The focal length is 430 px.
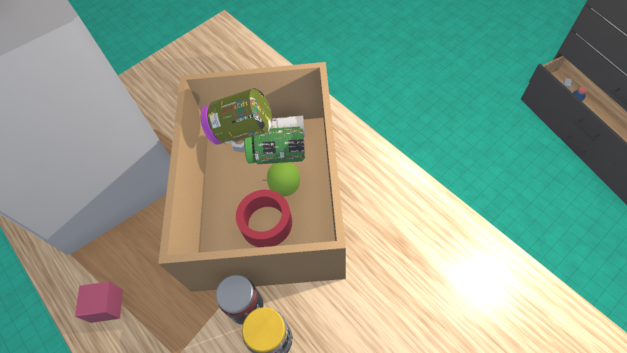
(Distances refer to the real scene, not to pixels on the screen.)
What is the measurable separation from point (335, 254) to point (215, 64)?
66.5cm

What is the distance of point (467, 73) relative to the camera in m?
2.233

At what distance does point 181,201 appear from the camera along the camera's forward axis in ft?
2.596

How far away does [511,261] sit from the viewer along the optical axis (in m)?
0.830

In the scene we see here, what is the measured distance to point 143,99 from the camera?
109.1 centimetres

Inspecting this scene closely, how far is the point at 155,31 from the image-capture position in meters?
2.536

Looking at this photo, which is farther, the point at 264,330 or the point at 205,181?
the point at 205,181

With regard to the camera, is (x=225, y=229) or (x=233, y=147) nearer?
(x=225, y=229)

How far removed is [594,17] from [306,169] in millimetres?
1461

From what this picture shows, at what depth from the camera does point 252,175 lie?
3.140ft

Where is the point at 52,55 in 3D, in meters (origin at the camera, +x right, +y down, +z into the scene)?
(-0.353, -0.163, 0.587)

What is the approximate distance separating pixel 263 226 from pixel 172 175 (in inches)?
8.61

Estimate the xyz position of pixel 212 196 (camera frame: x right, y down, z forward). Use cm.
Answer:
(-21.8, 4.3, 93.7)

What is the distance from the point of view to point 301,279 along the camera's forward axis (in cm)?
81.5

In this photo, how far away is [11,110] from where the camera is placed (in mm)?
605

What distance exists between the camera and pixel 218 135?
0.807 m

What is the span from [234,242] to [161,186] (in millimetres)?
201

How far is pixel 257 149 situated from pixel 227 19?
0.552 metres

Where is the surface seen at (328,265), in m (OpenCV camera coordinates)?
(0.026, 0.156, 0.757)

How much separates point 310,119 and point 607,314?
1.411 meters

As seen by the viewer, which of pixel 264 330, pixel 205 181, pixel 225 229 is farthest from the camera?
pixel 205 181

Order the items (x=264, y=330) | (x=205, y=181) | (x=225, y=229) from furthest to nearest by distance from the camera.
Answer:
(x=205, y=181) → (x=225, y=229) → (x=264, y=330)
